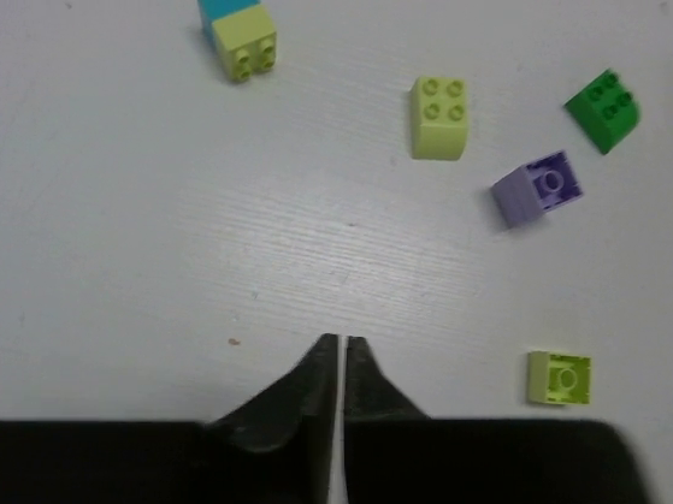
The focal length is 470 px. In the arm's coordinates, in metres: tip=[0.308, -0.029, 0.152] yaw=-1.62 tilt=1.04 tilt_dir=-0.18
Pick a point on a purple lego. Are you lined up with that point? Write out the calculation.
Purple lego: pixel (541, 185)
Going straight down, the gripper lands at: (299, 353)
Gap right in the image: about 0.139 m
Gap up in the image: about 0.101 m
Image right, in the arm's axes = (cos(yaw), sin(yaw)) = (cos(-1.62), sin(-1.62)) = (-0.049, -0.999)
Image up, in the arm's axes = (-sin(yaw), cos(yaw)) = (0.999, -0.049)
Move = gap right * image right + gap up * image up = 0.139 * (-0.049, -0.999) + 0.101 * (0.999, -0.049) = (0.094, -0.144) m
Target = tip + move = (0.308, -0.029) + (0.094, -0.144) = (0.402, -0.173) m
Distance to move = sqrt(0.094^2 + (-0.144)^2) = 0.172 m
Lined up (within 0.02 m)? 0.172 >= 0.02, so no
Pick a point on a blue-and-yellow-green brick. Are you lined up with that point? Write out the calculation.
Blue-and-yellow-green brick: pixel (238, 27)
Going straight down, the gripper lands at: (299, 353)
Gap right in the image: about -0.042 m
Gap up in the image: about 0.182 m
Image right, in the arm's axes = (cos(yaw), sin(yaw)) = (cos(-1.62), sin(-1.62)) = (-0.049, -0.999)
Image up, in the arm's axes = (-sin(yaw), cos(yaw)) = (0.999, -0.049)
Move = gap right * image right + gap up * image up = -0.042 * (-0.049, -0.999) + 0.182 * (0.999, -0.049) = (0.184, 0.033) m
Target = tip + move = (0.308, -0.029) + (0.184, 0.033) = (0.492, 0.004) m
Distance to move = sqrt(0.184^2 + 0.033^2) = 0.187 m
Lined up (within 0.02 m)? 0.187 >= 0.02, so no
